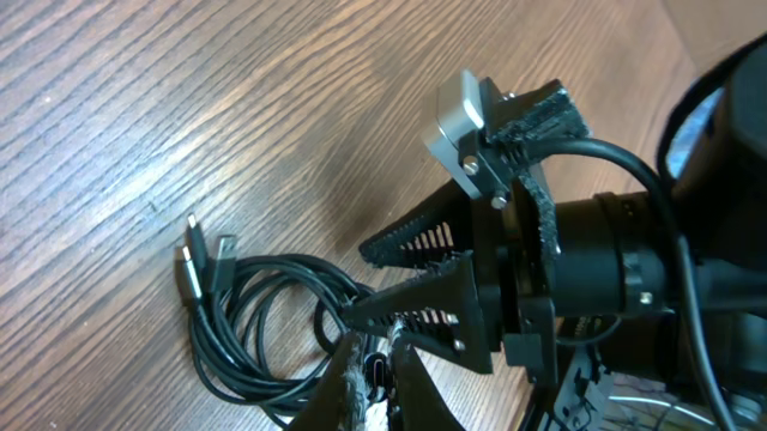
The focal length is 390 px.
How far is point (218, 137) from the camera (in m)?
0.249
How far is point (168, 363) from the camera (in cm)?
22.1
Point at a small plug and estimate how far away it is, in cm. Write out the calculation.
Location: (219, 274)
Edges: (217, 292), (226, 235)
Span in pixels = sqrt((226 - 217)^2 + (292 - 235)^2) = 58 px
True span: about 3.4 cm
Depth = focal length * true span / span in pixels = 390 * 3.4 / 58 = 22.9 cm
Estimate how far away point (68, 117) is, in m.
0.209
